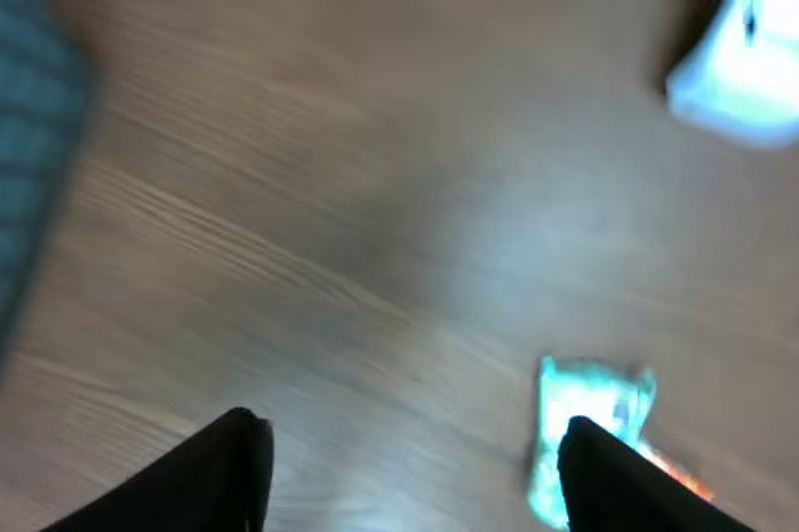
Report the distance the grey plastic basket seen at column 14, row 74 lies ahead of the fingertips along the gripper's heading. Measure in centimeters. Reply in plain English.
I'd say 23.2 centimeters.

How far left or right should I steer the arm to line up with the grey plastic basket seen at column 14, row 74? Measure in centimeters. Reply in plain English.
About 23.6 centimeters to the left.

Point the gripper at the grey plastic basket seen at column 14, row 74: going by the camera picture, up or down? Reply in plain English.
Nudge it up.

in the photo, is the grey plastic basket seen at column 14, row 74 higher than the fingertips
Yes.

